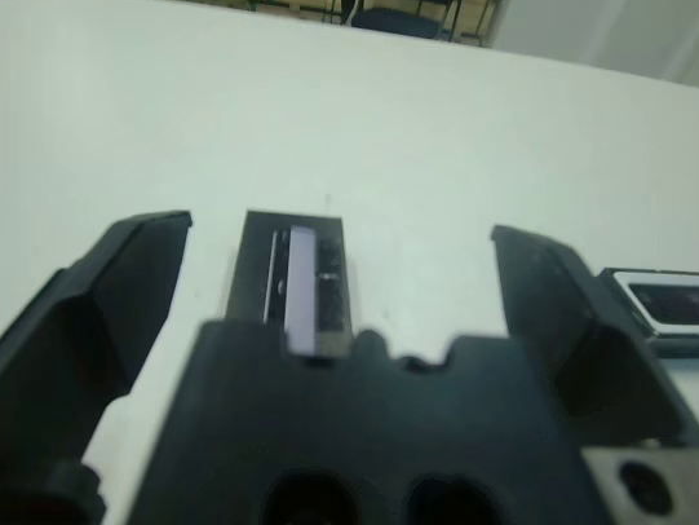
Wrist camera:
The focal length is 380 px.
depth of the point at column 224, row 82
39.5 centimetres

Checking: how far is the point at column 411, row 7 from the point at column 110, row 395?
278.9 centimetres

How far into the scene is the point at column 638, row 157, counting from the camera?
41.3 centimetres

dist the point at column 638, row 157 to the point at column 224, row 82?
45.1 centimetres

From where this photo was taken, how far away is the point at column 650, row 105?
56.7 centimetres

